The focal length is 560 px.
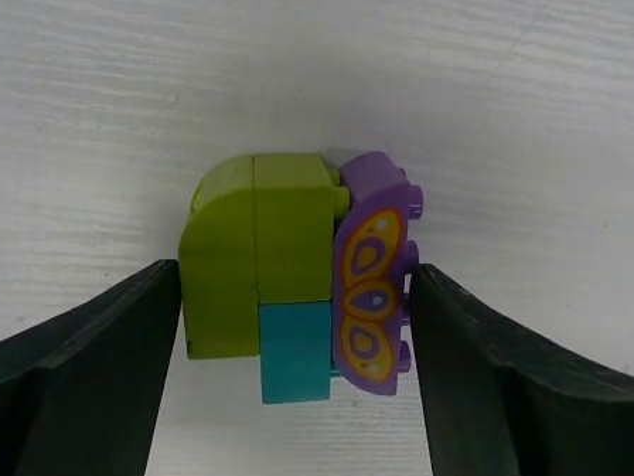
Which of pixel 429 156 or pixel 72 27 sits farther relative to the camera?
pixel 429 156

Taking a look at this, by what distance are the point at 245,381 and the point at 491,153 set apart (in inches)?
4.27

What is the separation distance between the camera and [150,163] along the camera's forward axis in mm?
156

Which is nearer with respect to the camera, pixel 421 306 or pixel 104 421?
pixel 104 421

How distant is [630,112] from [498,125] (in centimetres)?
4.2

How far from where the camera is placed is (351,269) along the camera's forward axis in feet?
0.46

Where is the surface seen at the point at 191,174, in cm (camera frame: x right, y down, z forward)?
(-3.6, -1.8, 15.9)

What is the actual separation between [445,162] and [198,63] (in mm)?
77

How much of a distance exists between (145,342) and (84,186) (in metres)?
0.06

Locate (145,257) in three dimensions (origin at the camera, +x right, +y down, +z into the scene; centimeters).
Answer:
(-5.2, 0.6, 16.7)

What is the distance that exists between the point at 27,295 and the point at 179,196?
0.186 ft

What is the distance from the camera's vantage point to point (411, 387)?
0.20 m

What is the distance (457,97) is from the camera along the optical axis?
0.519 ft

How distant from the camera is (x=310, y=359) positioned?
0.491 ft

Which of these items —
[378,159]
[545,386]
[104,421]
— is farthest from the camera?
[378,159]

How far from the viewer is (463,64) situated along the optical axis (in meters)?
0.15

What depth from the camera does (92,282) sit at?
0.552ft

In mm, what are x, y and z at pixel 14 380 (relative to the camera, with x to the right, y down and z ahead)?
(-39, 18, 70)

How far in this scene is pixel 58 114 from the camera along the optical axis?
0.15 m

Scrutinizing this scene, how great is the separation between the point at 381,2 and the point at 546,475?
12.2cm

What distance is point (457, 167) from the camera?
0.546 ft

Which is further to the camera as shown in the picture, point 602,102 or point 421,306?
point 602,102

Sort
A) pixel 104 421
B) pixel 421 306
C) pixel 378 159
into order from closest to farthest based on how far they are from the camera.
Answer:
pixel 104 421, pixel 421 306, pixel 378 159
